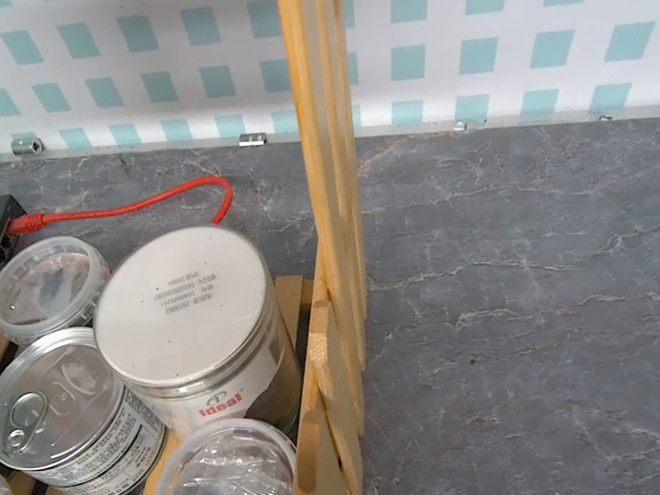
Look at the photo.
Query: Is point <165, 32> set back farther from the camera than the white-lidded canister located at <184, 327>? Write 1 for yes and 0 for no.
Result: 1
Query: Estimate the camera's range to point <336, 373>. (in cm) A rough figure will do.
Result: Approx. 17 cm.
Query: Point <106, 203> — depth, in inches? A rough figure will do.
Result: Approx. 18 in.
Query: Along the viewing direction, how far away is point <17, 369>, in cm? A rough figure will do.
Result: Approx. 26 cm.
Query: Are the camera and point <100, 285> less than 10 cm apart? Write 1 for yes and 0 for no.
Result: 0
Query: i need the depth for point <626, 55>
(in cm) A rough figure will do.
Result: Approx. 46 cm.
